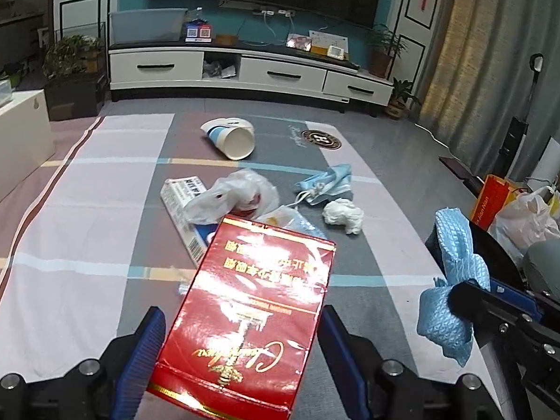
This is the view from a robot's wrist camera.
In a mirror-image copy of this picture, where would the blue mask be relative to the tipped paper cup: left or right?
A. right B. left
B. left
In the camera view, does sliding the tipped paper cup toward the blue mask mean moving it left or right?
A. left B. right
B. right
Scanning the photo from top to bottom, do you reach the white tissue wad after the tipped paper cup?
A. no B. yes
B. yes
